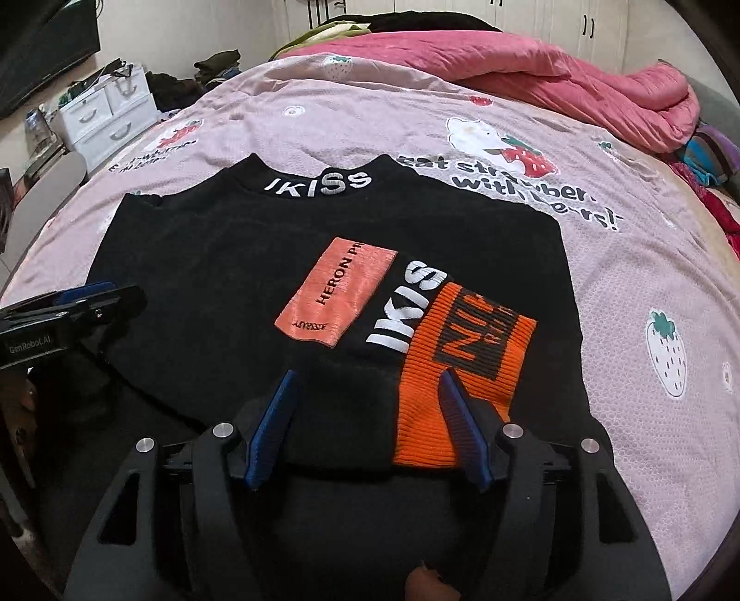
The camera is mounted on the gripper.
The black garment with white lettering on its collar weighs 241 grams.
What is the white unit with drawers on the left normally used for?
Storing things

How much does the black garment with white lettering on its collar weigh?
241 grams

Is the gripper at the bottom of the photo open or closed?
Open

i need the depth for the pink strawberry-print quilt @ [601, 286]
Tell me briefly.
160 mm or so.

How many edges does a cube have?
12 edges

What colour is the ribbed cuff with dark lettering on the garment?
Orange

